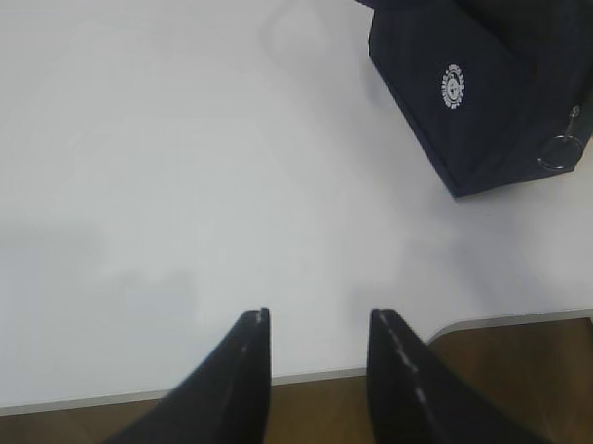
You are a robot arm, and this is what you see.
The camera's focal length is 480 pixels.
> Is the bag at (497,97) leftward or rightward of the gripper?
right
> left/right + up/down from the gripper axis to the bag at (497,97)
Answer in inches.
4.7 to the right, 1.4 up
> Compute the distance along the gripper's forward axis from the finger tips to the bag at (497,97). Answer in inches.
9.0
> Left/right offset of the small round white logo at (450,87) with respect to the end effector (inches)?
3.9 to the right
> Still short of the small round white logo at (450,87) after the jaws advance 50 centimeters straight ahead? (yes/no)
No.
